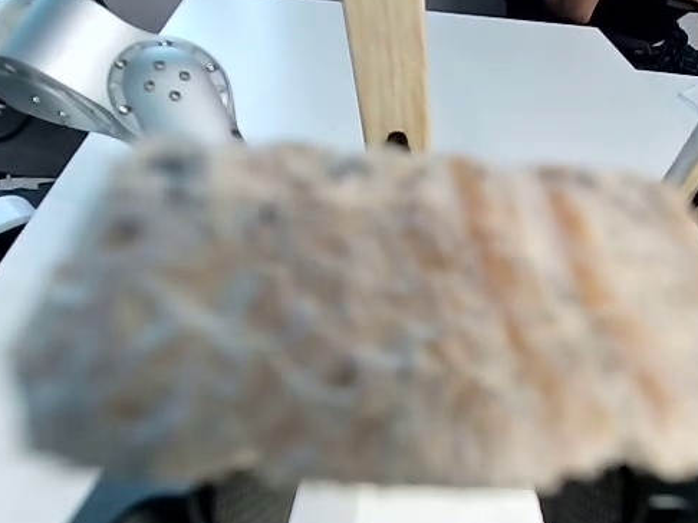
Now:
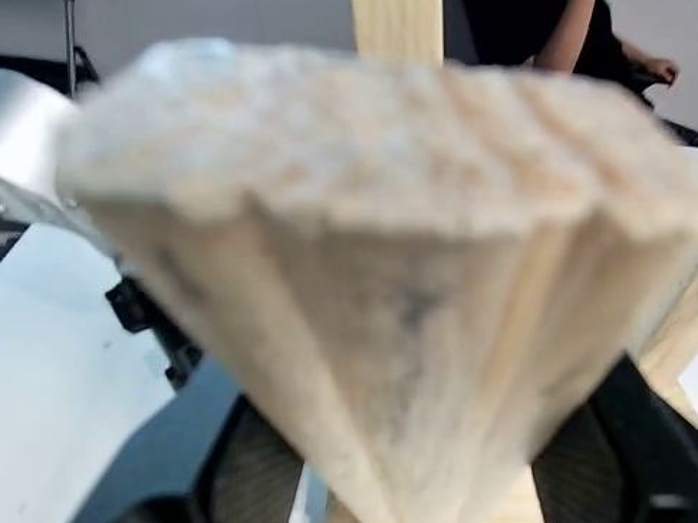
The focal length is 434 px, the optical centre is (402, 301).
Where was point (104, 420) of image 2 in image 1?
hidden
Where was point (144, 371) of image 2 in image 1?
hidden
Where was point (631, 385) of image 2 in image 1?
on the gripper
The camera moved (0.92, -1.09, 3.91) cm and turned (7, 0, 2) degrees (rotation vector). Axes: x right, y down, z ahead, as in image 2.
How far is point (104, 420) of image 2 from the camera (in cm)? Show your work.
In image 1: hidden, so can't triangulate
Depth ~ 24.2 cm
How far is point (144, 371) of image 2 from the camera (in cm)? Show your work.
In image 1: hidden, so can't triangulate
Depth ~ 26.7 cm
